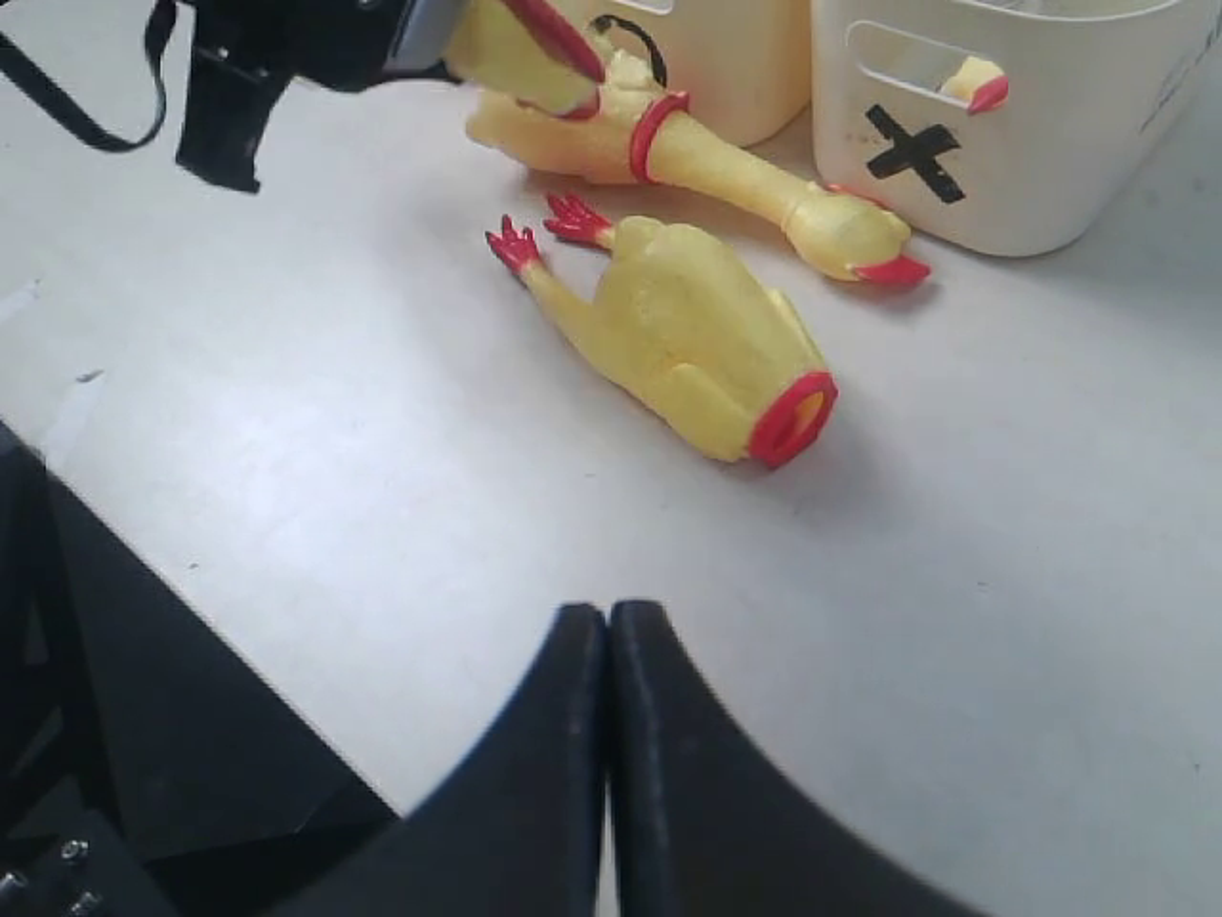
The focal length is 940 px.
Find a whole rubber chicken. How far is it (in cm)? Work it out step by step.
Pixel: (711, 348)
Endpoints: (612, 381), (728, 249)
Size in pixels = √((728 − 612)² + (381 − 249)²) = 176 px
Physical size ≈ 8.3 cm
Depth = focal length × physical size ÷ size in pixels = 940 × 8.3 ÷ 176 = 44.3 cm
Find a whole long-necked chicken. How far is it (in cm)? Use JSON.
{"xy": [634, 134], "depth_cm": 50.6}
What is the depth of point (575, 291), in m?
0.52
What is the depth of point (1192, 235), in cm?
48.1
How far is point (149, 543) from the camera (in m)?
0.46
